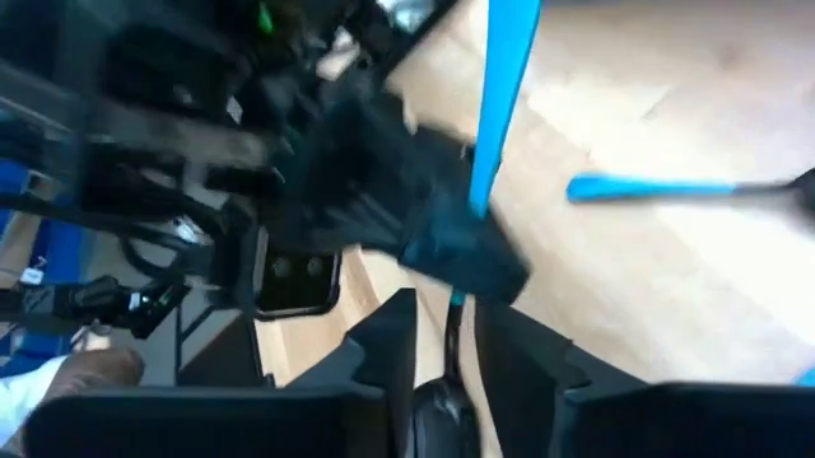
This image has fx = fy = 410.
Am I, at my fingertips, closer than 44 centimeters to the blue handle @ (592, 186)?
(1) Yes
(2) No
(1)
